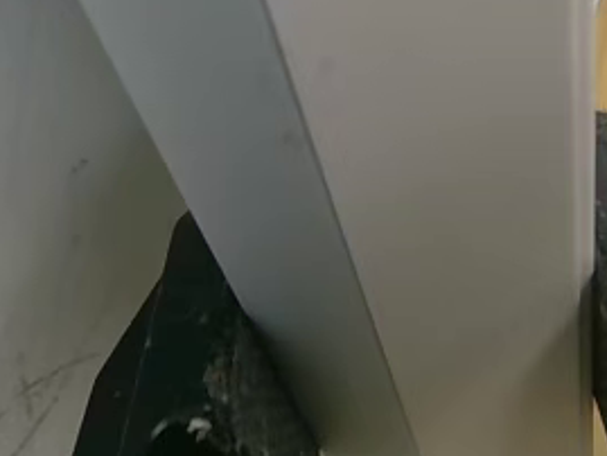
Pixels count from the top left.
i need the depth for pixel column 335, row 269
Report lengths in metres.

roughly 0.07 metres

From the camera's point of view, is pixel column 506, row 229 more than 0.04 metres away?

yes

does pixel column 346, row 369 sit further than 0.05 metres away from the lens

yes

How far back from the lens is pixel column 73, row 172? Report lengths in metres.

roughly 0.09 metres

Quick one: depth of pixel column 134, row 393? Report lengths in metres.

roughly 0.07 metres

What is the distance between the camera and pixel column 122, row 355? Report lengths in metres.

roughly 0.08 metres

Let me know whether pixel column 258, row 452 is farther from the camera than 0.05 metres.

yes

